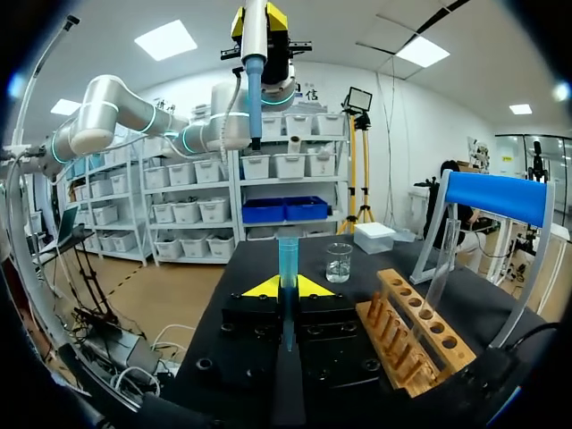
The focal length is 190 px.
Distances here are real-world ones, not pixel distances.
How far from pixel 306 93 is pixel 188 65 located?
1.686 meters

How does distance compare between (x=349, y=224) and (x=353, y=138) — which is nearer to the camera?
(x=353, y=138)

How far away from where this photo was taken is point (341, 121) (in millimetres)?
1743

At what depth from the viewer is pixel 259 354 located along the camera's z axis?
2.46 inches

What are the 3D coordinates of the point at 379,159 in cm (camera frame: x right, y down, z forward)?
(125.5, -68.9, 236.8)

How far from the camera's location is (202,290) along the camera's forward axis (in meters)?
1.549

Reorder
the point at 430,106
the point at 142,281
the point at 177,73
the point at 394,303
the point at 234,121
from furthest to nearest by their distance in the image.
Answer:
the point at 430,106
the point at 177,73
the point at 142,281
the point at 234,121
the point at 394,303

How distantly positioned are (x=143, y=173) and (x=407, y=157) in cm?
361.8

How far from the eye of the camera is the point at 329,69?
2091 millimetres

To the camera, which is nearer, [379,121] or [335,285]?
[335,285]

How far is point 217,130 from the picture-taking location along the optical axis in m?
0.383

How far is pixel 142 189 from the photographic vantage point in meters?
1.713

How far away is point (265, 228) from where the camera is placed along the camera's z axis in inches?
84.49

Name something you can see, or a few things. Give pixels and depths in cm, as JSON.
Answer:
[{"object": "test tube", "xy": [288, 263], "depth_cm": 11.9}]

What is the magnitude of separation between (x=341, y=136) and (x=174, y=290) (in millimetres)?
2291

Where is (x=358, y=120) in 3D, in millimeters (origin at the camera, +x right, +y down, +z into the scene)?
(771, -988, 1842)

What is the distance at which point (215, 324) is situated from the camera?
0.284m

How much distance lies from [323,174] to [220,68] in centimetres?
208.7
